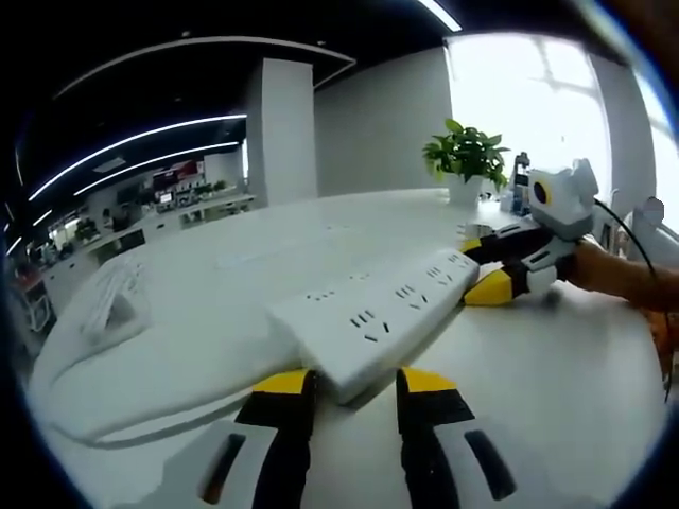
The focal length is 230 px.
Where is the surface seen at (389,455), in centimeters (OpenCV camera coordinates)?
(2.0, 9.2, 8.1)

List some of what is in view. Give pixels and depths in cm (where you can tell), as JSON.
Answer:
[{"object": "potted plant", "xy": [465, 159], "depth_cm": 71.6}, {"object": "white desk", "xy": [552, 403]}, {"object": "long white power strip", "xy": [366, 313], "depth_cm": 13.3}]

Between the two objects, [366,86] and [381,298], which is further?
[366,86]

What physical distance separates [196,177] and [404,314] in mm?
5385

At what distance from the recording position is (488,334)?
153 millimetres

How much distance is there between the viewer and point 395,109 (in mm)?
2226

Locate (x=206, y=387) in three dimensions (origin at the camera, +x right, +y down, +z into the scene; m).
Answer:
(-0.099, 0.082, 0.116)

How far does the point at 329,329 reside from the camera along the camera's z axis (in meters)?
0.119

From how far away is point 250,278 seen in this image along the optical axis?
10.53 inches

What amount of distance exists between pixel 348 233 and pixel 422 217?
230 mm

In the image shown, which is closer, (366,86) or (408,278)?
(408,278)

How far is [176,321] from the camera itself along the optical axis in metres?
0.180

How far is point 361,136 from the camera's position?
2727 millimetres

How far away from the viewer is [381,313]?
134mm

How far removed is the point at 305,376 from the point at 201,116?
16.444 feet

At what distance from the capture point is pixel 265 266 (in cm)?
29.9

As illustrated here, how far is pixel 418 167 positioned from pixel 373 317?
264.1cm

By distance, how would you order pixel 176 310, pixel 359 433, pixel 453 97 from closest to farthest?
pixel 359 433, pixel 176 310, pixel 453 97
